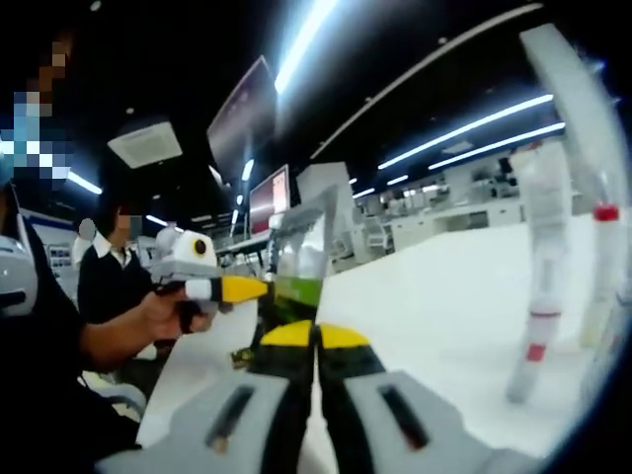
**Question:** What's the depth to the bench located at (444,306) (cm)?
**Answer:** The range from the camera to the bench located at (444,306) is 29.2 centimeters.

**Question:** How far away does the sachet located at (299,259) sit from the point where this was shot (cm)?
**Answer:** The sachet located at (299,259) sits 15.8 centimeters from the camera.

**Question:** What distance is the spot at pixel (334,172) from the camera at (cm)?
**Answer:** From the viewpoint of this photo, the spot at pixel (334,172) is 511.9 centimeters away.

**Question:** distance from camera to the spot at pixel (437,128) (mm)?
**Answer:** In camera coordinates, the spot at pixel (437,128) has a depth of 3622 millimeters.

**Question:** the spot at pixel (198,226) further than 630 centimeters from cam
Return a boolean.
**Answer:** False

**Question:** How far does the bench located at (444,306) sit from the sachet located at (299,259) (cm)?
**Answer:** The real-world distance between the sachet located at (299,259) and the bench located at (444,306) is approximately 29.2 centimeters.

